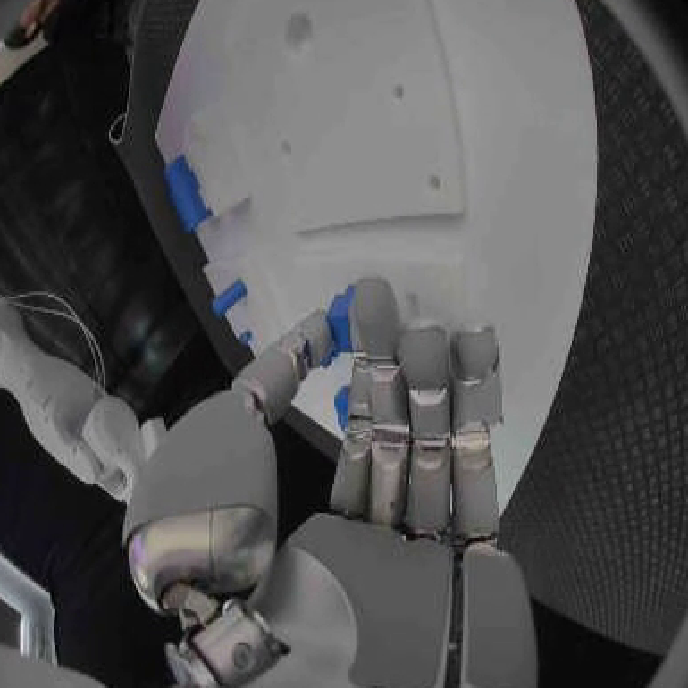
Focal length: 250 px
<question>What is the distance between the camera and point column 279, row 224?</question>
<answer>6.4in</answer>
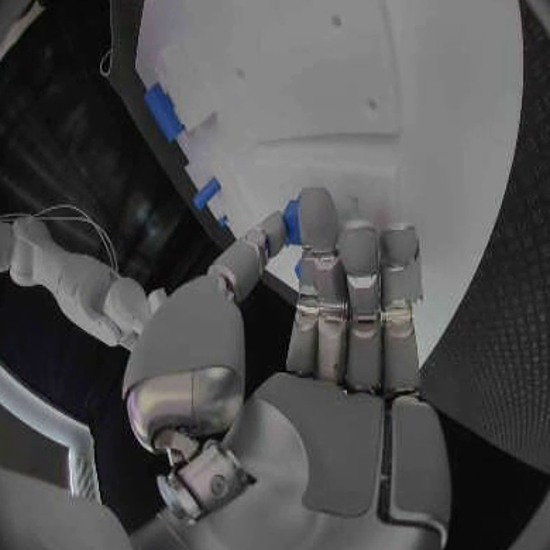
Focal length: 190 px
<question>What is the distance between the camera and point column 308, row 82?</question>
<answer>2.8in</answer>
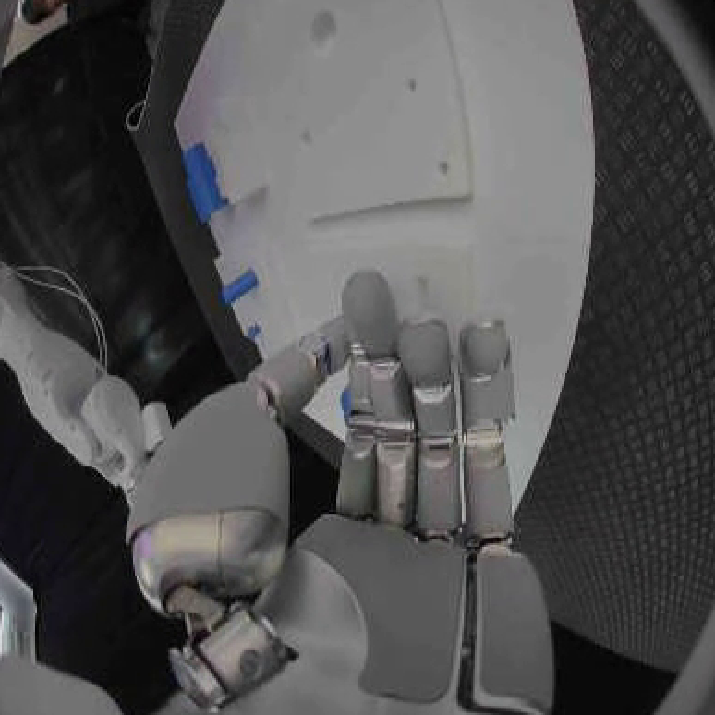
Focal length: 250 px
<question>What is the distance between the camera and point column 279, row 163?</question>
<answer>5.9in</answer>
